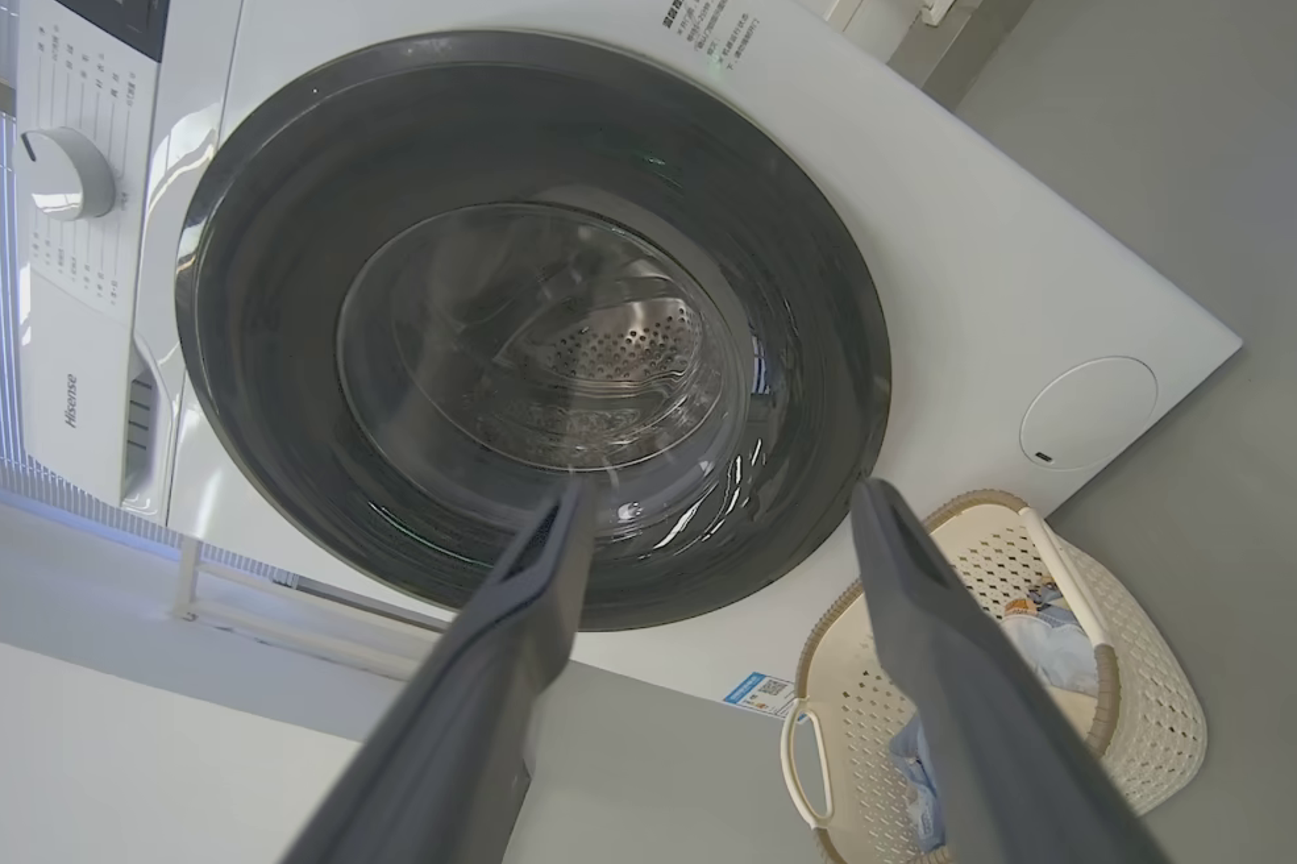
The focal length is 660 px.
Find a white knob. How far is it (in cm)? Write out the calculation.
Position in the image: (67, 174)
Opposite edges: (59, 128), (68, 220)
Span in the image = √((68 − 59)² + (220 − 128)²) = 92 px
True span ≈ 5.6 cm
Depth = focal length × true span ÷ span in the image = 660 × 5.6 ÷ 92 = 40.2 cm
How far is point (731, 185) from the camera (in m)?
0.35
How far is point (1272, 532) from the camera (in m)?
0.42
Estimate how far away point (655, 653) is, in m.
0.65
